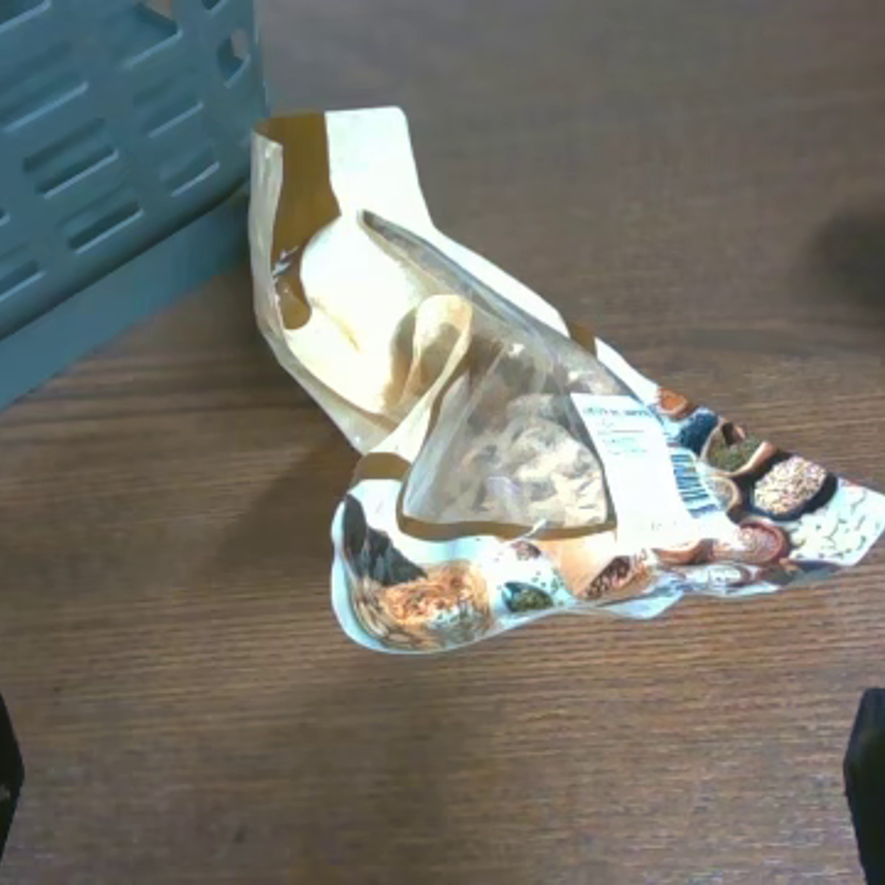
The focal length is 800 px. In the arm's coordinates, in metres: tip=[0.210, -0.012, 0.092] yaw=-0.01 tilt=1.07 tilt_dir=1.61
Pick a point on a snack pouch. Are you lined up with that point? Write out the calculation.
Snack pouch: pixel (559, 492)
Spot straight below the gripper: (485, 870)
Error right in the picture: about 0.020 m
Error up in the picture: about 0.066 m
Picture right, in the arm's axes = (cos(yaw), sin(yaw)) = (cos(-0.01), sin(-0.01)) = (1.000, -0.010)
Picture up, in the arm's axes = (-sin(yaw), cos(yaw)) = (0.010, 1.000)
Move = error right * picture right + error up * picture up = 0.020 * (1.000, -0.010) + 0.066 * (0.010, 1.000) = (0.021, 0.066) m
Goal = tip + move = (0.210, -0.012) + (0.021, 0.066) = (0.231, 0.054) m
Distance to move = sqrt(0.021^2 + 0.066^2) = 0.069 m
Lined up (within 0.02 m)? 0.069 >= 0.02, so no
